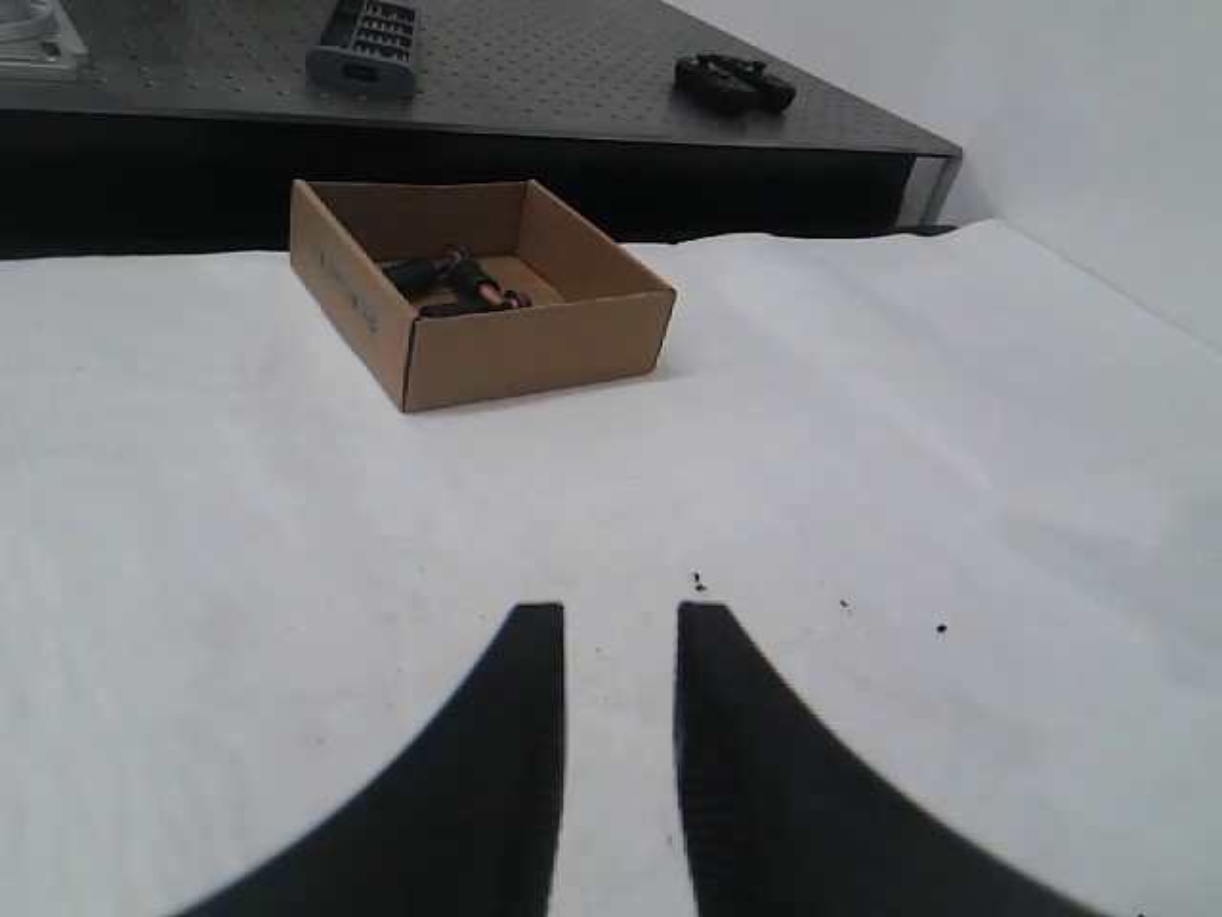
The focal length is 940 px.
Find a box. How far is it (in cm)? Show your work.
Location: (596, 323)
Opposite edges: (314, 296), (674, 296)
Size in the image = 674 − 314 = 360 px
Real size ≈ 18.4 cm
Distance from the camera = focal length × real size / size in the image = 940 × 18.4 / 360 = 48.0 cm
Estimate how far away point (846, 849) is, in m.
0.067
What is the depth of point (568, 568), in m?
0.363
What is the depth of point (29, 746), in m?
0.256
